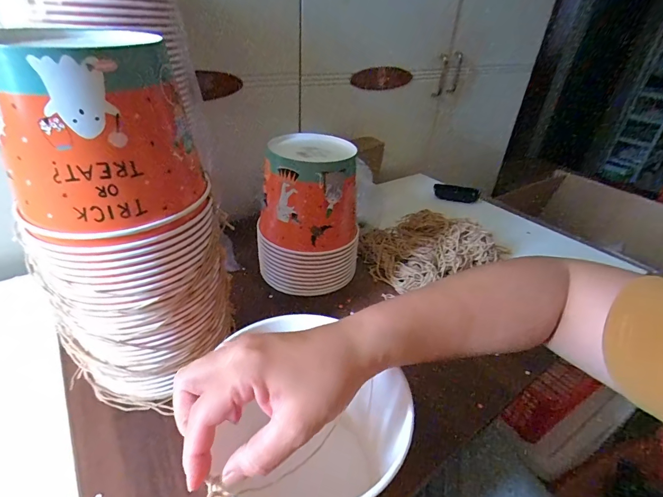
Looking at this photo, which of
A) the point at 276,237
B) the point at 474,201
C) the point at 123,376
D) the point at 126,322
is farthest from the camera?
the point at 474,201

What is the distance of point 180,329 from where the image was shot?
37.4 cm

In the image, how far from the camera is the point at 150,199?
30.1cm

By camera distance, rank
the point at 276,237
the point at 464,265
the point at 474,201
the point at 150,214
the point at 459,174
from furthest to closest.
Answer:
the point at 459,174 → the point at 474,201 → the point at 464,265 → the point at 276,237 → the point at 150,214

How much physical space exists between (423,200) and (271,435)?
84.2 cm

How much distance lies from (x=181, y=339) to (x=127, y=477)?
0.430 ft

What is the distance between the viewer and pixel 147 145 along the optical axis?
283 millimetres

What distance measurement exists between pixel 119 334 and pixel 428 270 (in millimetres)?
454

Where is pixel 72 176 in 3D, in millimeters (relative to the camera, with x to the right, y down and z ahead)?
(-194, -54, 266)

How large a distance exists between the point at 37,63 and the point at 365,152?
0.843 metres

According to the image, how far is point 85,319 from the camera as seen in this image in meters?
0.339

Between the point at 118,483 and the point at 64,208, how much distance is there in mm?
255

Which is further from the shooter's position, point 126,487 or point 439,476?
point 439,476

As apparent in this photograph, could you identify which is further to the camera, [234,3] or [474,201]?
[474,201]

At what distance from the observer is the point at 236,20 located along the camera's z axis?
2.252 ft

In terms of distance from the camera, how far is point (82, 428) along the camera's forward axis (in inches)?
14.43

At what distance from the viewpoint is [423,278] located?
58.9 centimetres

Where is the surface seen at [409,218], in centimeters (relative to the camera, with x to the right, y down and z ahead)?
(16.8, -6.4, 75.8)

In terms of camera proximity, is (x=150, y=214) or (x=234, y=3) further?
(x=234, y=3)

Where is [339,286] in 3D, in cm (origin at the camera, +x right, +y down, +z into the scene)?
(1.4, 6.3, 58.4)

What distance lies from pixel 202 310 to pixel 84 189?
0.173 m

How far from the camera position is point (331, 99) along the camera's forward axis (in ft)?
2.816

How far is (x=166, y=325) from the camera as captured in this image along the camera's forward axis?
1.187 ft
